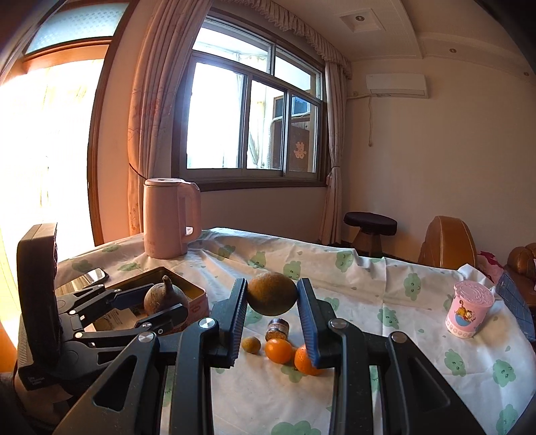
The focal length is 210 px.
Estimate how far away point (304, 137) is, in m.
2.162
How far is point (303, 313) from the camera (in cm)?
9.5
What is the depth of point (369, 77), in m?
1.824
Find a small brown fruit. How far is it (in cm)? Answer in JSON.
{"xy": [250, 345], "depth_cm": 25.3}
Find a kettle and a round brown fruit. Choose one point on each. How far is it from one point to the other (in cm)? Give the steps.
Kettle: pixel (168, 236), depth ≈ 51.8 cm
Round brown fruit: pixel (272, 293), depth ≈ 10.5 cm
Gap across the image ≈ 28.2 cm
Depth gap = 51.8 - 10.5 = 41.3 cm
Straight-line distance = sqrt(gap across the image^2 + depth gap^2) = sqrt(28.2^2 + 41.3^2) = 50.0 cm
